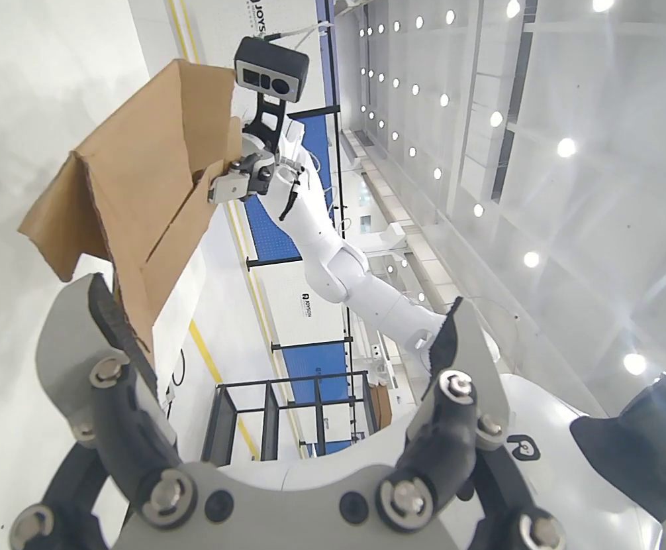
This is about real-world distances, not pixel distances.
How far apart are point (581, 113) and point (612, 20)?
0.883m

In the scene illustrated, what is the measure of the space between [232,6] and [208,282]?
2.088 metres

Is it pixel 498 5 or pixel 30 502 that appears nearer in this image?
pixel 30 502

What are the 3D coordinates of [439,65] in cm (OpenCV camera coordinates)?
(179.9, -354.9, 558.7)

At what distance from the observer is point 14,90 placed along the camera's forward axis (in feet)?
0.763

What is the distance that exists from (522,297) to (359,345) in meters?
2.464

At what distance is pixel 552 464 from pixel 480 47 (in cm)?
593.0

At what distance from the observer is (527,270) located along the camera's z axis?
15.431 feet

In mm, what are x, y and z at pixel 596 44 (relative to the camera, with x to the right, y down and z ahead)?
(2698, -2349, 3349)

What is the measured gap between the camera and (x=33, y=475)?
8.41 inches

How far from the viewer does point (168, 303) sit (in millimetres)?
512

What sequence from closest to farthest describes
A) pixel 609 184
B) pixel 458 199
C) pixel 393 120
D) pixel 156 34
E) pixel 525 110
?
pixel 156 34, pixel 609 184, pixel 525 110, pixel 458 199, pixel 393 120

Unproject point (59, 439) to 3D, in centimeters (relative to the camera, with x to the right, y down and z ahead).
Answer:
(-25.2, 15.3, 24.9)

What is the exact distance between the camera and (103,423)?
0.202 feet

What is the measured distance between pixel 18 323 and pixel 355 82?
791.7 cm

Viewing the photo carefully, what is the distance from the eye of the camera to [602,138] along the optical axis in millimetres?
3518

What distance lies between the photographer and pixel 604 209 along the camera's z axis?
364.9 centimetres

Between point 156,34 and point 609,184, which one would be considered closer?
point 156,34

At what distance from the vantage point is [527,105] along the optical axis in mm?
4295

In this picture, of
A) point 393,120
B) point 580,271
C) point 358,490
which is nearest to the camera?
point 358,490

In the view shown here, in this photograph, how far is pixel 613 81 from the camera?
3.289 metres

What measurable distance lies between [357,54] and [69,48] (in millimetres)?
7765

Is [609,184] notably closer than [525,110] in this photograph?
Yes
